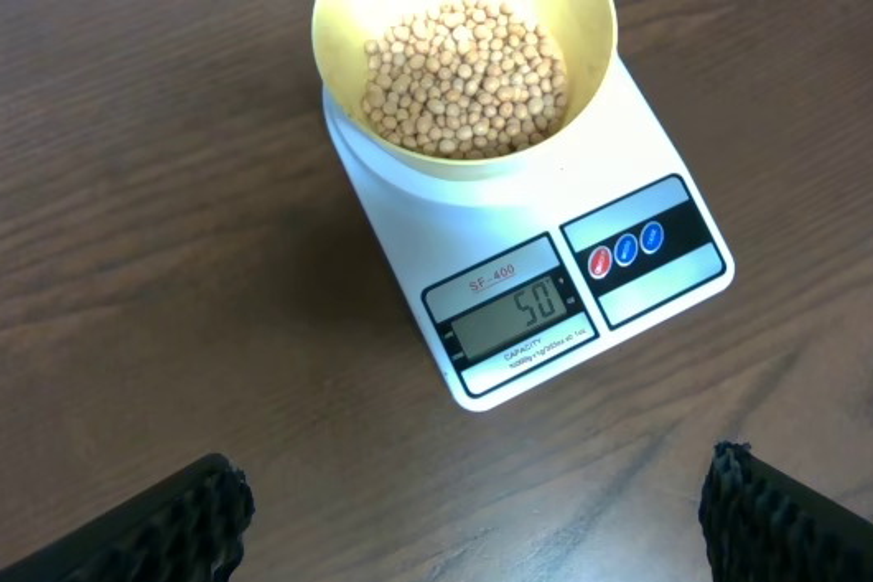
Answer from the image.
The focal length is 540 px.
The left/right gap between the gripper fingers and the scale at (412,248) measures 3 cm left.
You point straight at the beans after moving 1 cm left and 6 cm up.
The approach depth from the fingertips to the beans is about 19 cm.
To be level with the scale, the gripper must still advance 16 cm.
